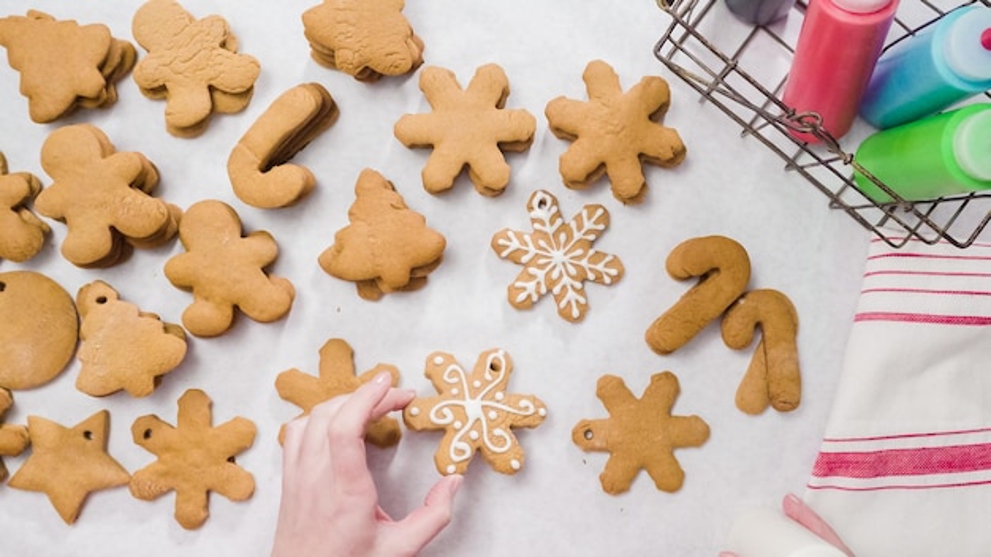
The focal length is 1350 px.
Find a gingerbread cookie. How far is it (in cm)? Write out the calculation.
Pixel: (102, 197)
Endpoints: (49, 135), (144, 247)
Apparent size = sqrt((144 - 49)^2 + (247 - 135)^2) = 147 px
Physical size: about 7.8 cm
Depth = focal length * physical size / apparent size = 1350 * 7.8 / 147 = 71.6 cm
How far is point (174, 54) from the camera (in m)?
0.731
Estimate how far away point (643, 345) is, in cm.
73.3
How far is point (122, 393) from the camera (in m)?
0.738
